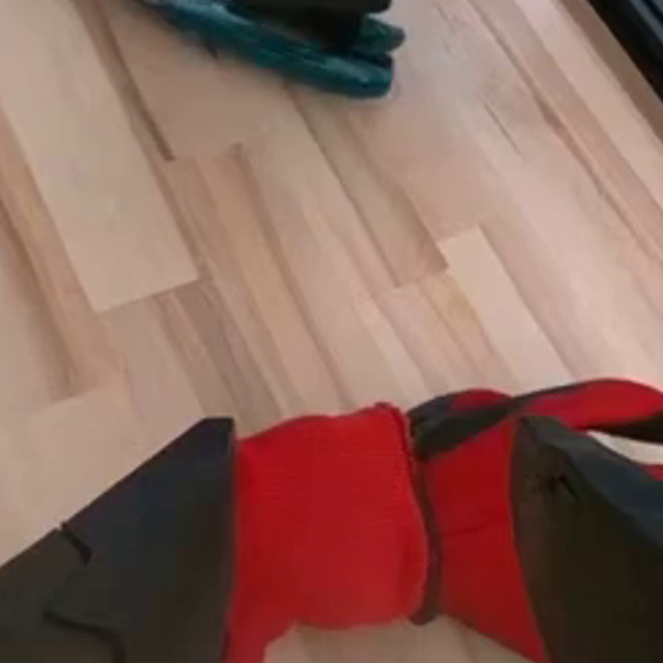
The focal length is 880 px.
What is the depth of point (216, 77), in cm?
37.1
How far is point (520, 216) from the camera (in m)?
0.377
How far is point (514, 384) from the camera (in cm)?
34.0
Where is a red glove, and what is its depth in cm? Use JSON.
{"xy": [332, 550], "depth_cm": 25.1}
